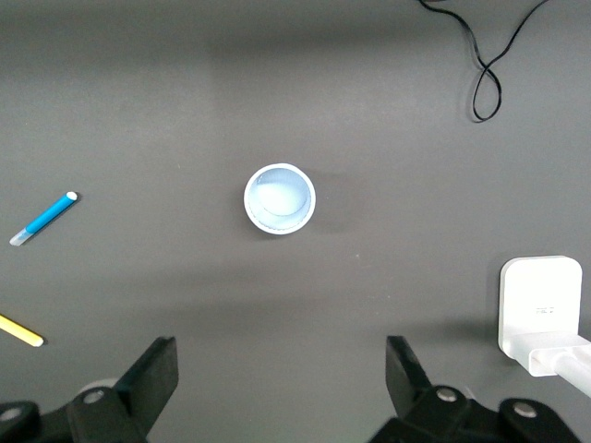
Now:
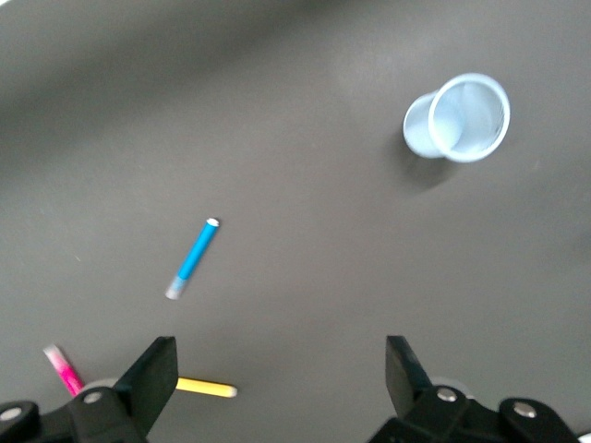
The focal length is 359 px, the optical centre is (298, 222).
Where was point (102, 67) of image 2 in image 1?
[18, 26]
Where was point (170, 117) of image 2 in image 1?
[65, 94]
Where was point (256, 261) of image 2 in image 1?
[97, 242]
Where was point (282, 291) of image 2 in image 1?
[111, 274]
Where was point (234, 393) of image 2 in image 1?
[39, 344]
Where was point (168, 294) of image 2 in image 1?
[12, 241]
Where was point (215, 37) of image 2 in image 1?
[126, 44]
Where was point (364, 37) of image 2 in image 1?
[249, 95]
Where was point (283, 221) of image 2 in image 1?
[131, 217]
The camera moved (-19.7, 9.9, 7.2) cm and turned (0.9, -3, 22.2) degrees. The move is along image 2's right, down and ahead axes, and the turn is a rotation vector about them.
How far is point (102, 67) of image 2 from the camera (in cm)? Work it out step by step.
In image 1: (18, 26)
Lens distortion: small
Without the rotation = (18, 26) rotated by (-0.9, 3, -22.2) degrees = (-1, 152)
Parallax in x = -1 - 102 = -103 px
Pixels from centre = -1 - 298 = -299 px
Depth = (focal length × move right - pixels from centre × move ahead) / parallax = (359 × (-19.7) - (-299) × 7.2) / (-103) = (-7072.3 - (-2152.8)) / (-103) = -4919.5 / (-103) = 47.8 cm
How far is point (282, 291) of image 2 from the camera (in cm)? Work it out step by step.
In image 1: (111, 274)
Lens distortion: small
Without the rotation = (111, 274) rotated by (-0.9, 3, -22.2) degrees = (167, 340)
Parallax in x = 167 - 282 = -115 px
Pixels from centre = 167 - 298 = -131 px
Depth = (focal length × move right - pixels from centre × move ahead) / parallax = (359 × (-19.7) - (-131) × 7.2) / (-115) = (-7072.3 - (-943.2)) / (-115) = -6129.1 / (-115) = 53.3 cm
